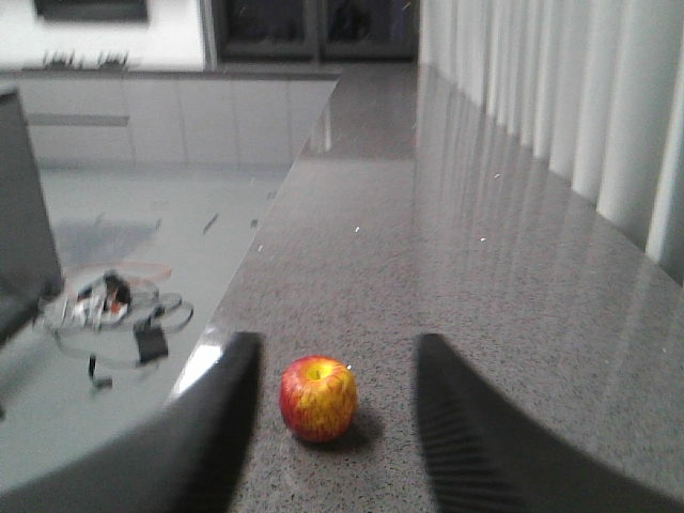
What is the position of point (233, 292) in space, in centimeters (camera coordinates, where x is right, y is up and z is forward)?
(-15.1, -7.4, 75.1)

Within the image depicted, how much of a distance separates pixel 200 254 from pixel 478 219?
2.090 m

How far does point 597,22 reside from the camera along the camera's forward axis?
1013 millimetres

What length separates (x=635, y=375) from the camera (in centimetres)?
58.3

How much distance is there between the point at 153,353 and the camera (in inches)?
79.26

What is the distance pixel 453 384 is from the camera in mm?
98

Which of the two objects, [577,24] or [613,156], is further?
[577,24]

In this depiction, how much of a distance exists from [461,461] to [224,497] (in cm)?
4.1

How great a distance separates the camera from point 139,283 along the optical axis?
2.537m

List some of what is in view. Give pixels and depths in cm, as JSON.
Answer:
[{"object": "speckled grey desk", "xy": [449, 246], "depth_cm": 90.1}]

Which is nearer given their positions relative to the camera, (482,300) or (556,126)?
(482,300)

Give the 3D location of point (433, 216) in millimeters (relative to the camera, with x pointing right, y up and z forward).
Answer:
(183, 47, 1034)

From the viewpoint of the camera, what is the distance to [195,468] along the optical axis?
0.243 ft

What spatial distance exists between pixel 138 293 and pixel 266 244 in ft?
5.764

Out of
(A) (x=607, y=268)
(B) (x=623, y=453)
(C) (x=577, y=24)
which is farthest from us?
(C) (x=577, y=24)

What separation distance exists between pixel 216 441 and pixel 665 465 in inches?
20.39

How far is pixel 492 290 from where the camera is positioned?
0.757 metres

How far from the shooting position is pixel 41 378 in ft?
6.172
